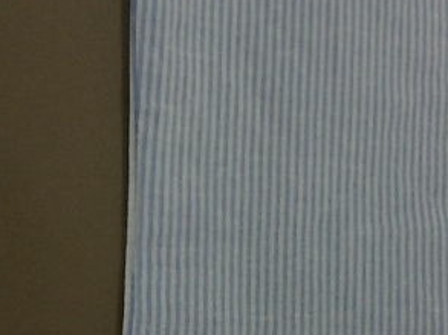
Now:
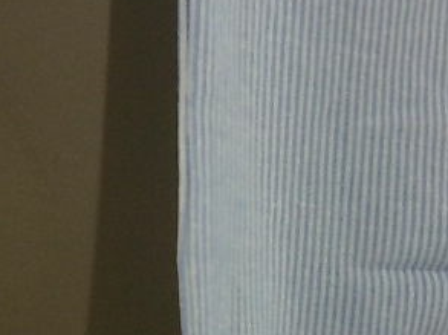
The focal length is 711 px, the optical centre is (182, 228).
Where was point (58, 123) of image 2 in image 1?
[59, 254]
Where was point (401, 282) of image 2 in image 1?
out of view
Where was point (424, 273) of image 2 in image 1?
out of view
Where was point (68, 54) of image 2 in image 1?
[65, 186]
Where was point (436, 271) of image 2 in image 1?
out of view
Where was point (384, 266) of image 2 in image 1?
out of view
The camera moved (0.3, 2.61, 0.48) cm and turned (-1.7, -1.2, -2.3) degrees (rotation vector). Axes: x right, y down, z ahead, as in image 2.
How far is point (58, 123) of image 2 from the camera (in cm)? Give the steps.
Match in image 1: (59, 254)
Lens distortion: small
Without the rotation = (59, 254) rotated by (1.7, 1.2, 2.3) degrees = (74, 228)
Shift in y = 228 − 123 = 105 px
Pixels from centre = 228 − 228 = 0 px
Depth = (focal length × move down − pixels from centre × move ahead) ÷ shift = (711 × 2.61 − 0 × 0.48) ÷ 105 = (1855.71 − 0) ÷ 105 = 1855.71 ÷ 105 = 17.7 cm
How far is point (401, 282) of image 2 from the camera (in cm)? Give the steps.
Match in image 1: out of view, so can't triangulate
Estimated depth ≈ 19.7 cm
